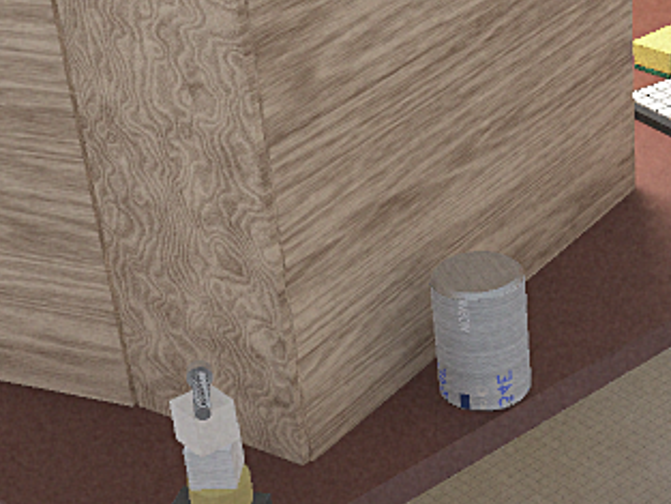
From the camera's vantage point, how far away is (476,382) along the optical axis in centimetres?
127.0

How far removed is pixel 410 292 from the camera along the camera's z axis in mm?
1313

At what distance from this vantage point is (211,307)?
1.235 m

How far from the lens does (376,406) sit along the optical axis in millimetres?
1309

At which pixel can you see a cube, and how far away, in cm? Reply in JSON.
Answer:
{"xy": [204, 430], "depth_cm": 114.0}

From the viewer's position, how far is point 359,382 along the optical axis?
4.206 ft

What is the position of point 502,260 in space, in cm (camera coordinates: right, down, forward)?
(13.2, 0.7, 127.5)

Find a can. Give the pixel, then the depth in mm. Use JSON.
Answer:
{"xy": [481, 331], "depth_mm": 1247}

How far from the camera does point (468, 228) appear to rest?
136.4cm

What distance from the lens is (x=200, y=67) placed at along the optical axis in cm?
112.5

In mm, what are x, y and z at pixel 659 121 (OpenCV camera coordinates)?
(341, -138, 1703)

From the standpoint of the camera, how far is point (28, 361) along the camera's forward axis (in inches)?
54.25
